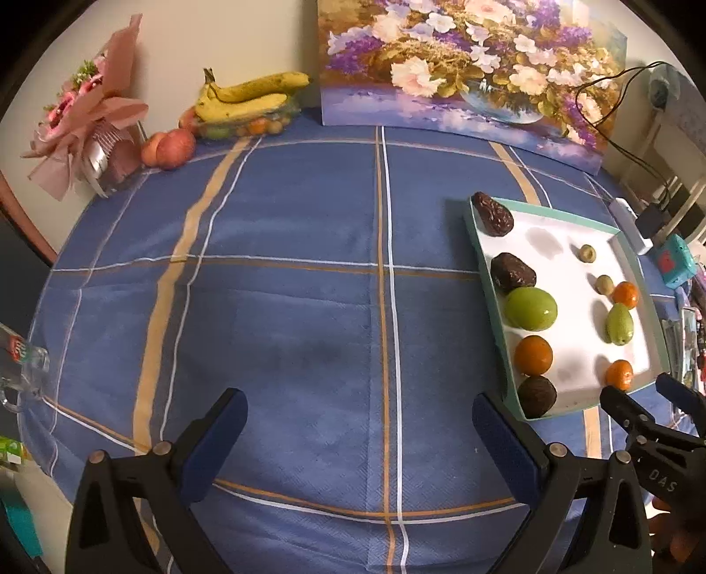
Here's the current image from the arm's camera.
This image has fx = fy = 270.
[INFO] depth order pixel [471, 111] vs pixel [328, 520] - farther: pixel [471, 111]
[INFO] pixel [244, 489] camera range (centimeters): 16
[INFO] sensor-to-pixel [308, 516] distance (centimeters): 15
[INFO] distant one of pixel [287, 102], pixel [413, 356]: pixel [287, 102]
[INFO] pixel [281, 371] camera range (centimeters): 21
